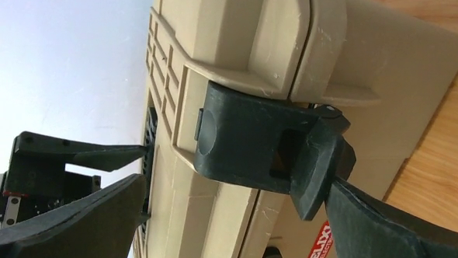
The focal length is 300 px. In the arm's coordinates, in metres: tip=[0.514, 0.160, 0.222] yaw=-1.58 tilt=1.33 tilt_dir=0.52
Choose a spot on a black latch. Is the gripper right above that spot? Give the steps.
Black latch: at (276, 146)
Where the gripper would land: (275, 182)
Offset right in the picture ≈ 0.007 m
Offset up in the picture ≈ 0.018 m
Picture right, in the arm's axes = (cos(yaw), sin(yaw)) = (cos(-1.58), sin(-1.58)) = (-0.009, -1.000)
Picture up, in the arm's axes = (-sin(yaw), cos(yaw)) = (1.000, -0.009)
Move = offset right × picture right + offset up × picture up = 0.007 × (-0.009, -1.000) + 0.018 × (1.000, -0.009) = (0.018, -0.007) m
Target = tip + move = (0.514, 0.160) + (0.018, -0.007) = (0.532, 0.153) m
Length of the move = √(0.018² + (-0.007)²) = 0.019 m
Lined up (within 0.02 m)? 0.019 < 0.02, so yes
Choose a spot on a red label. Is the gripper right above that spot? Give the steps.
Red label: at (323, 243)
Where the gripper would land: (275, 182)
Offset right in the picture ≈ -0.095 m (as if seen from straight overhead; perspective puts the point's pixel right of the landing spot)
Offset up in the picture ≈ -0.058 m
Picture right, in the arm's axes = (cos(yaw), sin(yaw)) = (cos(-1.58), sin(-1.58)) = (-0.009, -1.000)
Picture up, in the arm's axes = (-sin(yaw), cos(yaw)) = (1.000, -0.009)
Move = offset right × picture right + offset up × picture up = -0.095 × (-0.009, -1.000) + (-0.058) × (1.000, -0.009) = (-0.057, 0.096) m
Target = tip + move = (0.514, 0.160) + (-0.057, 0.096) = (0.457, 0.256) m
Length of the move = √((-0.057)² + 0.096²) = 0.112 m
Lined up (within 0.02 m)? 0.112 ≥ 0.02, so no
